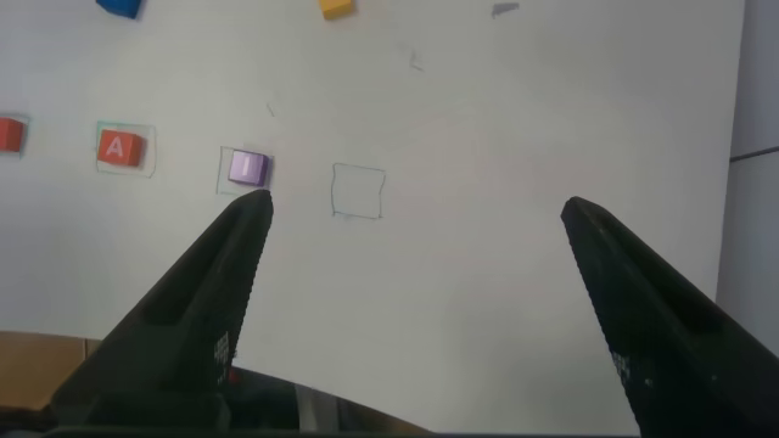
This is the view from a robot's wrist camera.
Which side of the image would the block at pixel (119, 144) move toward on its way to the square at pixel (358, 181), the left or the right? right
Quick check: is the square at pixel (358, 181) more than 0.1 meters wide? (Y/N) N
